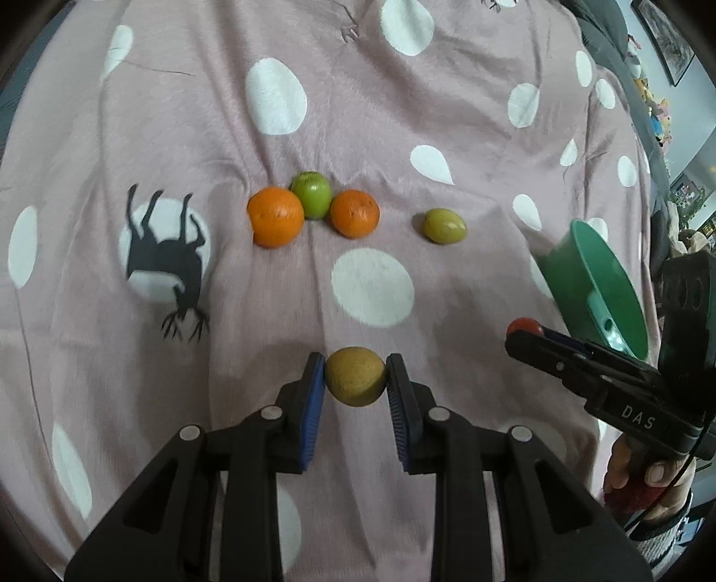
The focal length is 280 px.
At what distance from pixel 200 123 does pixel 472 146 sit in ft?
1.027

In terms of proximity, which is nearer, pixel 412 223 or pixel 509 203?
pixel 412 223

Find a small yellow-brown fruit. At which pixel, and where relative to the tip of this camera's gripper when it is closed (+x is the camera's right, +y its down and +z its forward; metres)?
(355, 376), offset (-0.001, -0.002, -0.026)

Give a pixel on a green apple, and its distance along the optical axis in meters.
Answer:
(313, 194), 0.202 meters

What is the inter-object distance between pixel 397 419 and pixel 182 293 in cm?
15.0

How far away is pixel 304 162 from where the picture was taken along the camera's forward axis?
207 mm

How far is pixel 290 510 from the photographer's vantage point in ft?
0.345

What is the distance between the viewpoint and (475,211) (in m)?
0.278

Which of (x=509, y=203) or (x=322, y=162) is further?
(x=509, y=203)

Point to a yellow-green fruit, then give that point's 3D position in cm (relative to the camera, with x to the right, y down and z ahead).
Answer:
(444, 220), at (8.0, -6.7, 23.9)

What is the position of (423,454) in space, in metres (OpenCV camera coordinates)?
(0.018, 0.046, 0.067)

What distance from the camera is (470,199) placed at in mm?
275

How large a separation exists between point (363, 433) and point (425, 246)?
0.575 feet

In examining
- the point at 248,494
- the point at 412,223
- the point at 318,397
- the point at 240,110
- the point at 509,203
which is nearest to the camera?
the point at 248,494

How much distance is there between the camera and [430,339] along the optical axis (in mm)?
203

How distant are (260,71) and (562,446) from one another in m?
0.376

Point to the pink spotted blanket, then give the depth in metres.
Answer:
(358,113), 0.233 metres

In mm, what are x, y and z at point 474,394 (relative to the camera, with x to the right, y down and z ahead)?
(88, 77, 185)

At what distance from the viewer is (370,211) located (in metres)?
0.213

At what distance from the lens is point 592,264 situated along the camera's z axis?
0.303 m

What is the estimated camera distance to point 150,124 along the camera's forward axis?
124 mm
